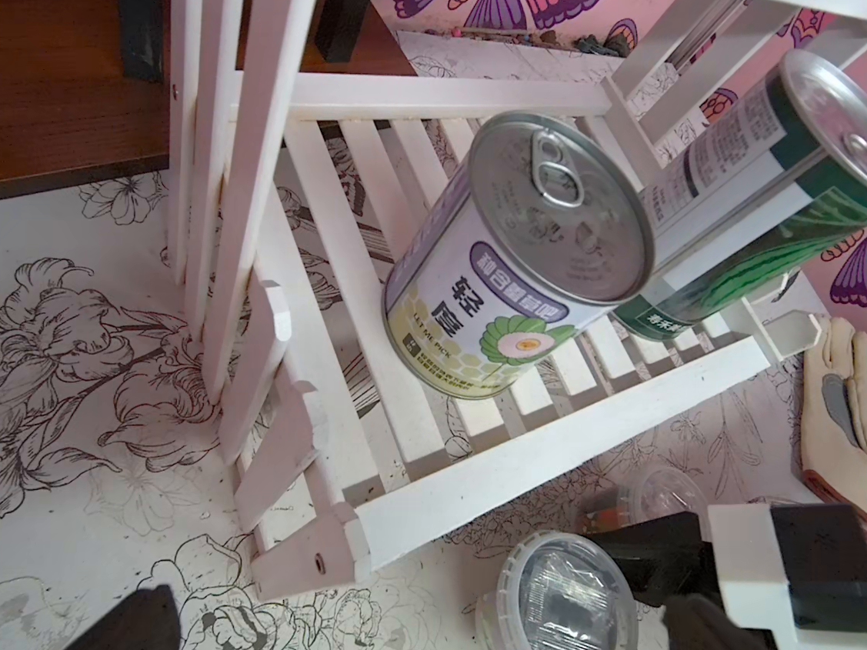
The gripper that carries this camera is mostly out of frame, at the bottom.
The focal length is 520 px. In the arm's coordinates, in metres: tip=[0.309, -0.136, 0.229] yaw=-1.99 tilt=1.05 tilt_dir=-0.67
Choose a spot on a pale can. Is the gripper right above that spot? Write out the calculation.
Pale can: at (530, 252)
Going straight down, the gripper lands at: (261, 641)
Gap right in the picture ≈ 0.039 m
Gap up in the picture ≈ 0.095 m
Picture right, in the arm's axes = (cos(yaw), sin(yaw)) = (cos(-1.99), sin(-1.99)) = (-0.407, -0.913)
Picture up, in the arm's axes = (-sin(yaw), cos(yaw)) = (0.913, -0.407)
Move = gap right · picture right + gap up · picture up = 0.039 · (-0.407, -0.913) + 0.095 · (0.913, -0.407) = (0.071, -0.074) m
Target = tip + move = (0.309, -0.136) + (0.071, -0.074) = (0.380, -0.210) m
Distance to move = √(0.071² + (-0.074)²) = 0.103 m
Lined up (within 0.02 m)? 0.103 ≥ 0.02, so no
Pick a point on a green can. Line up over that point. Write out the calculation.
Green can: at (796, 169)
Going straight down, the gripper lands at: (261, 641)
Gap right in the picture ≈ 0.148 m
Gap up in the picture ≈ 0.145 m
Picture right, in the arm's axes = (cos(yaw), sin(yaw)) = (cos(-1.99), sin(-1.99)) = (-0.407, -0.913)
Picture up, in the arm's axes = (-sin(yaw), cos(yaw)) = (0.913, -0.407)
Move = gap right · picture right + gap up · picture up = 0.148 · (-0.407, -0.913) + 0.145 · (0.913, -0.407) = (0.072, -0.194) m
Target = tip + move = (0.309, -0.136) + (0.072, -0.194) = (0.381, -0.330) m
Distance to move = √(0.072² + (-0.194)²) = 0.207 m
Already lined up (within 0.02 m)? 0.207 ≥ 0.02, so no
